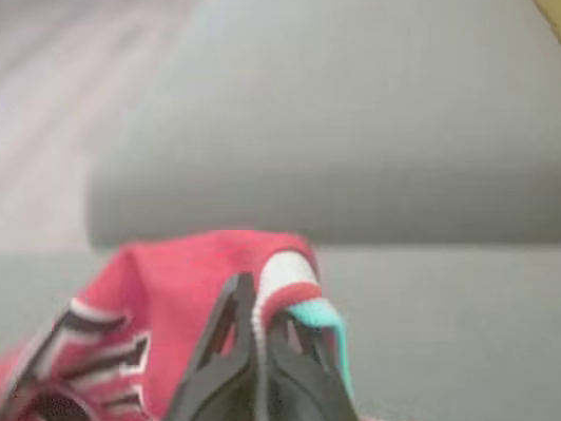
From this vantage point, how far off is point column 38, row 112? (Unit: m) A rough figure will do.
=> 1.53 m
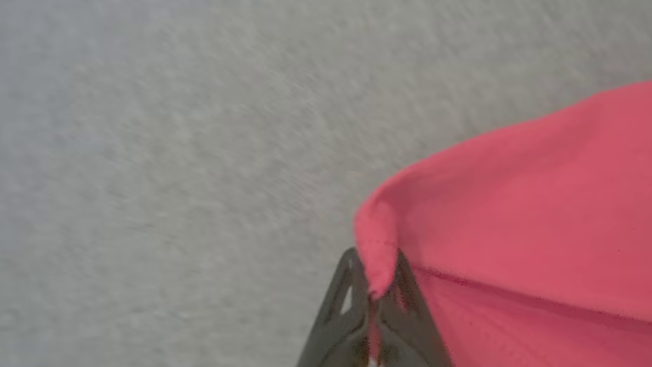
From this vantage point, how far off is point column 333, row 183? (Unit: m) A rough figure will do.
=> 0.12 m
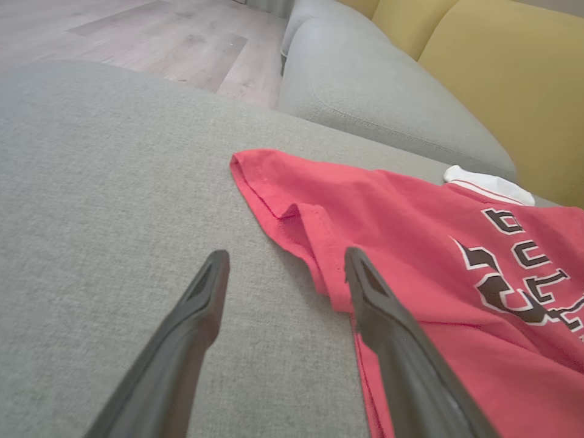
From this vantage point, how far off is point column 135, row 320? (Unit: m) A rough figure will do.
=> 0.15 m
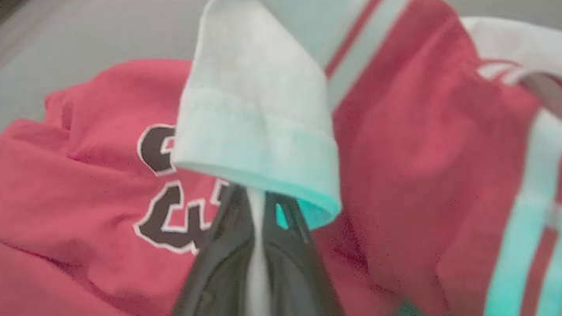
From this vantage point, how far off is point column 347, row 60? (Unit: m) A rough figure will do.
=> 0.13 m
